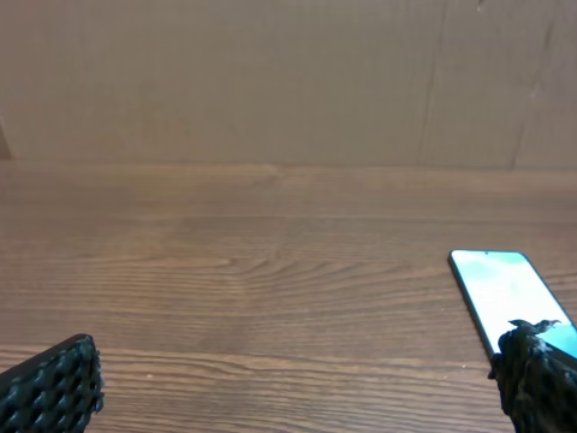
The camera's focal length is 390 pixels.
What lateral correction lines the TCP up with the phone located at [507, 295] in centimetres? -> right: 19.6 centimetres
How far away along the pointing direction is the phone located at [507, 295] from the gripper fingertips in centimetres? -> 20.9 centimetres
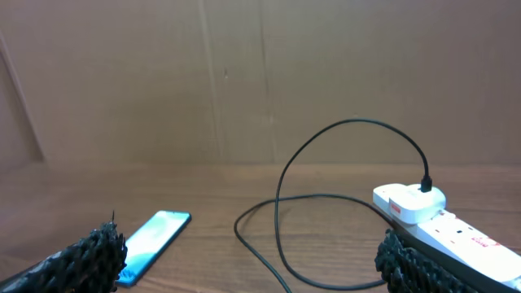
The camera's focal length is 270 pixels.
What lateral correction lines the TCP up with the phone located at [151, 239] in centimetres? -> left: 17.5 centimetres
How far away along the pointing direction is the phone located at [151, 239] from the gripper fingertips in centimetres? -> 25.1 centimetres
